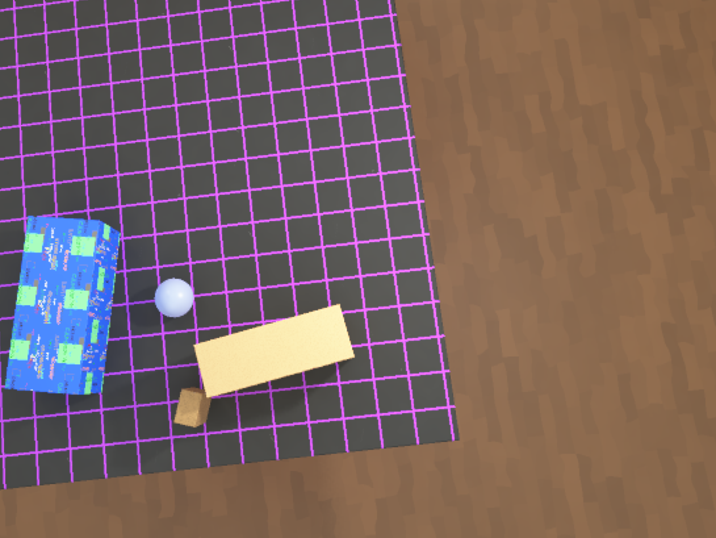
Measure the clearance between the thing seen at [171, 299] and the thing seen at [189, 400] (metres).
Roughly 0.10 m.
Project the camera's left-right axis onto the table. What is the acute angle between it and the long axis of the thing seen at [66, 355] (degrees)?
Roughly 86 degrees.
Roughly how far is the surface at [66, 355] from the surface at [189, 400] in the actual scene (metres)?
Roughly 0.18 m.
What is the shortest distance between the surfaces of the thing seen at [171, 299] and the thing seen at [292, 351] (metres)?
Roughly 0.06 m.
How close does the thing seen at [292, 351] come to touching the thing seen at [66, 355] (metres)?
Roughly 0.15 m.
